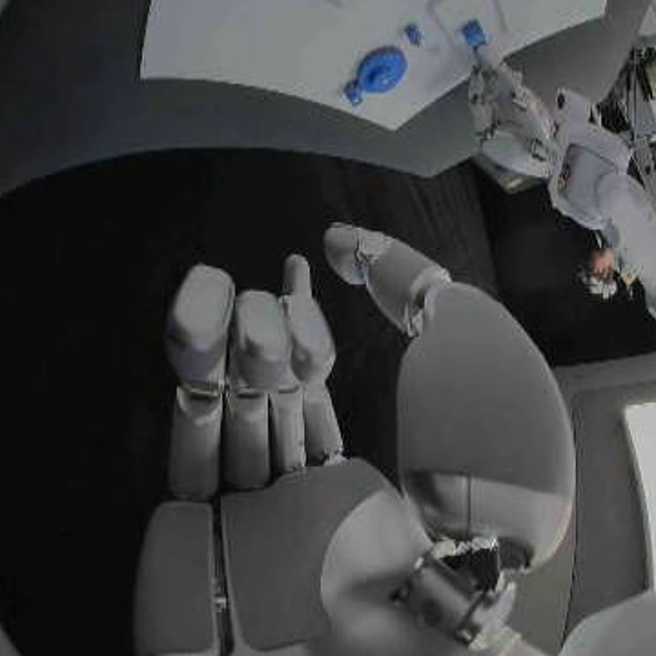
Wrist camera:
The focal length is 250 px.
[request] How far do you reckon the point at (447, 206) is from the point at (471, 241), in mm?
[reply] 481
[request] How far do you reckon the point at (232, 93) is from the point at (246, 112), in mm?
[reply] 38
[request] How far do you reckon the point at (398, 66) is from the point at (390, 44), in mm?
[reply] 23
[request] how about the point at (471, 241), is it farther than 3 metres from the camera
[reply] no
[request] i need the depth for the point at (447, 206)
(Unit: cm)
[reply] 160.9
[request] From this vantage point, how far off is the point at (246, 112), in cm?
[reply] 24.0
